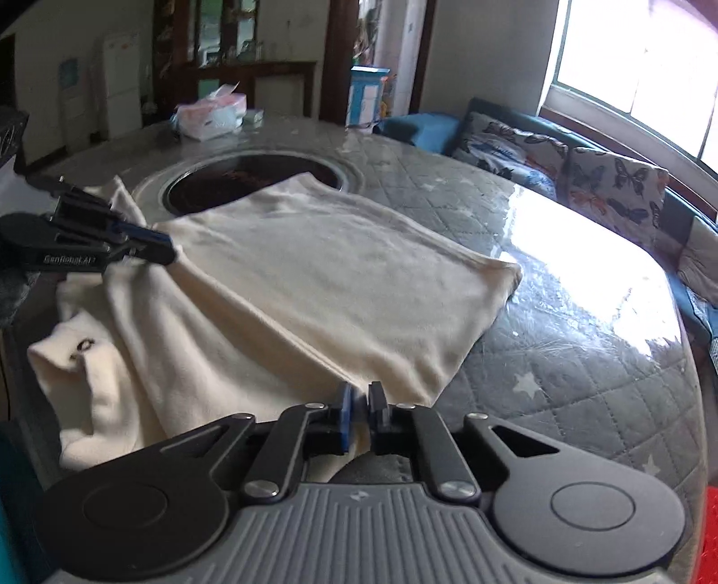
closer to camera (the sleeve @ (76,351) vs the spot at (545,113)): The sleeve @ (76,351).
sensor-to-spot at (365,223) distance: 12.8 inches.
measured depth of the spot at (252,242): 11.2 inches.
